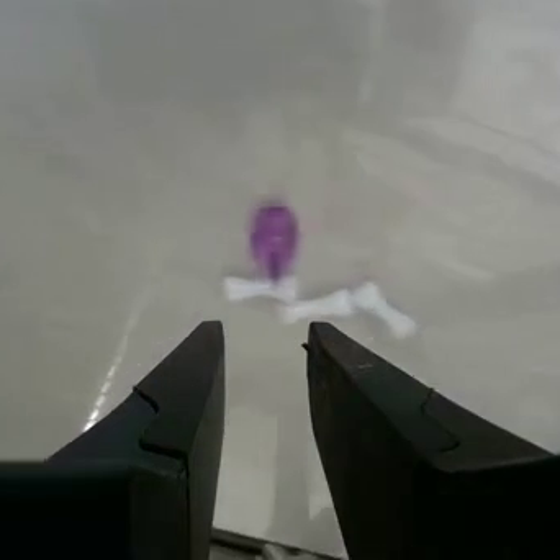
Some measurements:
<question>Forward distance along the gripper's axis, fingertips to the small white bone located at [369, 300]? Answer in centimeters. Return JSON.</question>
<answer>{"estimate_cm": 6.5}</answer>
<question>How much do the fingers need to go left or right to get in line with the small white bone located at [369, 300]? Answer in centimeters. Return JSON. Count right as positive.</question>
<answer>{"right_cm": 3.7}</answer>
